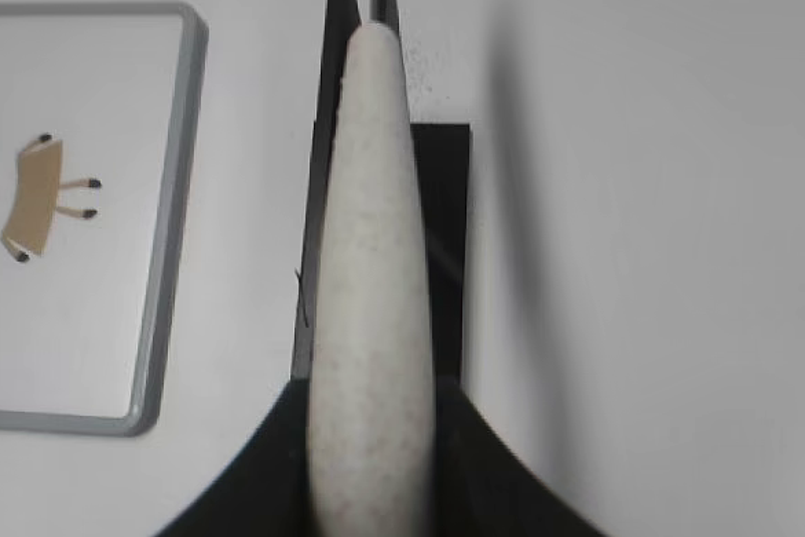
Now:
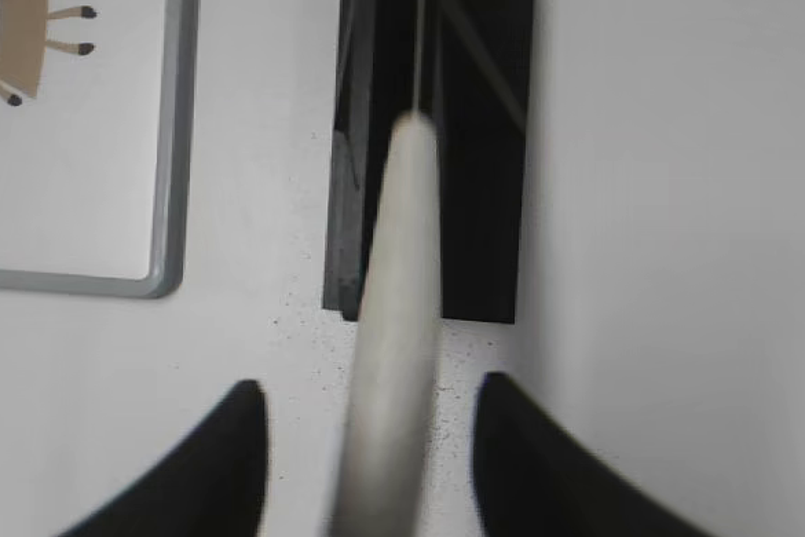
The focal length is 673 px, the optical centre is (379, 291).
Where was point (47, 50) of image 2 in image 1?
[56, 214]
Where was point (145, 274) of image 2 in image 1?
[124, 413]
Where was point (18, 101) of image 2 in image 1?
[26, 258]
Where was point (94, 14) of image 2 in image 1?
[99, 185]
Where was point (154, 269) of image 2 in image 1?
[134, 407]
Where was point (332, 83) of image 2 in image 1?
[302, 244]
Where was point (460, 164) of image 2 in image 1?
hidden
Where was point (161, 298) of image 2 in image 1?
[137, 436]
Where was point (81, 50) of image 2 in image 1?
[86, 215]
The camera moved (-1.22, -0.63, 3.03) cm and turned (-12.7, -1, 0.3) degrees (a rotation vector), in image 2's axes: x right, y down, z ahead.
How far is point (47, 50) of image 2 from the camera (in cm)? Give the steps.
In image 1: (56, 214)
Lens distortion: small
Corrected for the turn = (56, 214) rotated by (12.7, 1, -0.3) degrees = (53, 59)
Parallax in y = 59 - 50 = 9 px, too small to triangulate
Depth: about 28.9 cm
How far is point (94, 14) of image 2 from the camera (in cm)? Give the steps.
In image 1: (99, 185)
Lens distortion: small
Corrected for the turn = (99, 185) rotated by (12.7, 1, -0.3) degrees = (95, 27)
Parallax in y = 27 - 14 = 13 px
Pixels from centre = 27 - 291 = -264 px
Depth = (focal length * move down - pixels from centre * move ahead) / parallax = (673 * (-0.63) - (-264) * 3.03) / 13 = (-423.99 - (-799.92)) / 13 = 375.93 / 13 = 28.9 cm
